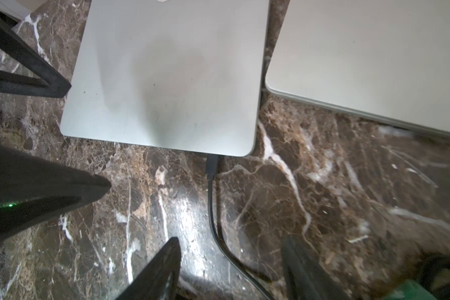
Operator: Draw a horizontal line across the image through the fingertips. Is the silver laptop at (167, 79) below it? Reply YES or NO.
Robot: NO
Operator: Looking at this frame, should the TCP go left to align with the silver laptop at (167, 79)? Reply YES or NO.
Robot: YES
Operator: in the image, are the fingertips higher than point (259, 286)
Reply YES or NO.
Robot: YES
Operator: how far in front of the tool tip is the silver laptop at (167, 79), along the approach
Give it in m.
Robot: 0.103 metres
